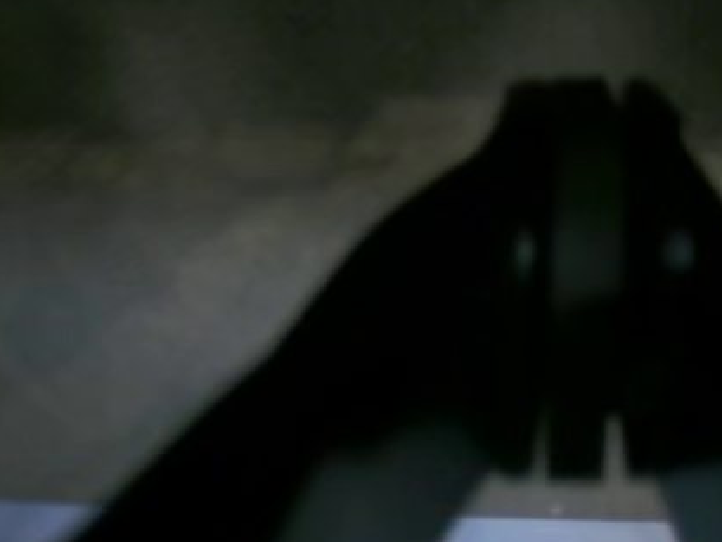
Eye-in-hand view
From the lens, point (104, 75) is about seventy-eight centimetres away.
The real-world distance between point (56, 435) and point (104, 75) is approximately fifty centimetres.
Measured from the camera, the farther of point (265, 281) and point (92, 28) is point (265, 281).
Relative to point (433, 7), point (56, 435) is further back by forty-seven centimetres.
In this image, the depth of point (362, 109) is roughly seventy-four centimetres.
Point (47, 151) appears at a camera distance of eighty-five centimetres.
